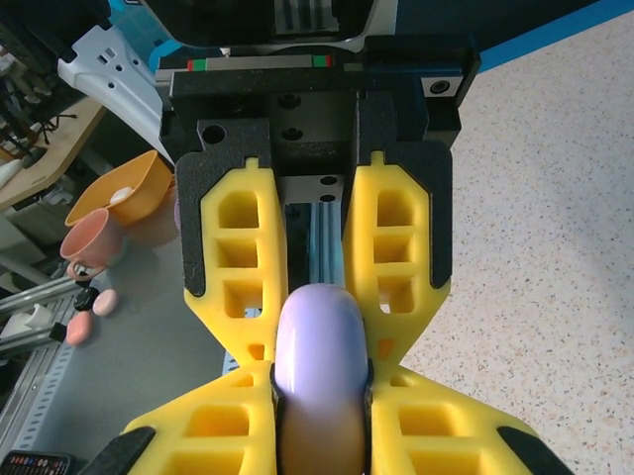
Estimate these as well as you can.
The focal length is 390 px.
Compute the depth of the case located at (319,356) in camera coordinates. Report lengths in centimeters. About 7.8 centimeters
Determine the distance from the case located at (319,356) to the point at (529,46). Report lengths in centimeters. About 70.2 centimeters
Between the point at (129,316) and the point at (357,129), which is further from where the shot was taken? The point at (129,316)
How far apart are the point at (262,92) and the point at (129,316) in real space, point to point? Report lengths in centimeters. About 63.5 centimeters
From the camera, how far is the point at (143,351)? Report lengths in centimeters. About 57.5 centimeters
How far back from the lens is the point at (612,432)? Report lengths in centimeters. About 28.5 centimeters
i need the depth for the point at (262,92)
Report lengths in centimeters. About 10.7 centimeters
